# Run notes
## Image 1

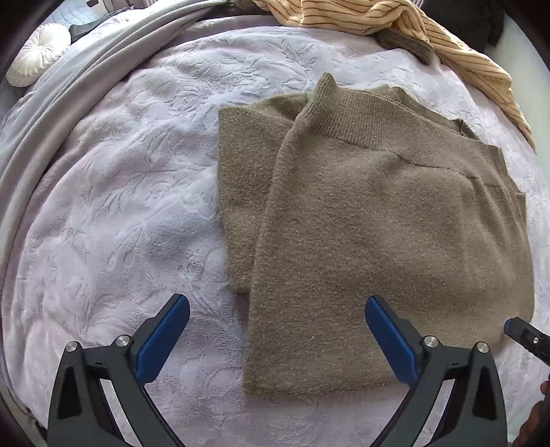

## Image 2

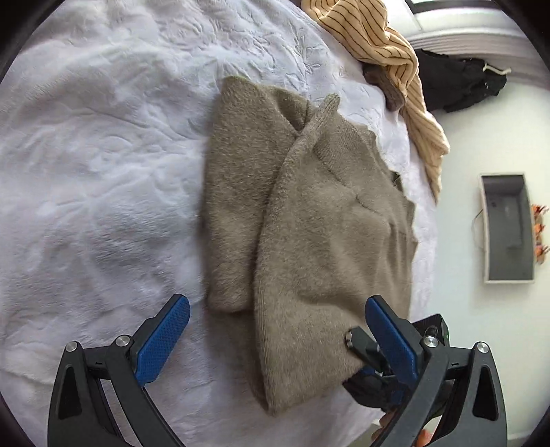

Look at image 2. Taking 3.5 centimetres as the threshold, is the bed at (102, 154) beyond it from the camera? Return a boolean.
True
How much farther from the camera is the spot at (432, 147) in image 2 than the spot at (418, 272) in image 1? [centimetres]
38.6
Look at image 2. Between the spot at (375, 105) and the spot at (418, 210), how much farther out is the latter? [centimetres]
17.8
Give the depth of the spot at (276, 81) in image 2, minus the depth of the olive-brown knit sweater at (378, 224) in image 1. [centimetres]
3.5
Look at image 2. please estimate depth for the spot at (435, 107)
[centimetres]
109.7
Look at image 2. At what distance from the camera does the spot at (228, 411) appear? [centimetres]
12.6
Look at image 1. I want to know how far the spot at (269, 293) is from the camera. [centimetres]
12.5
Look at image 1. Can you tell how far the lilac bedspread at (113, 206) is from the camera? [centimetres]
15.8
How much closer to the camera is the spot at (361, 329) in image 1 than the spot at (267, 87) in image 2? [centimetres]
3.2
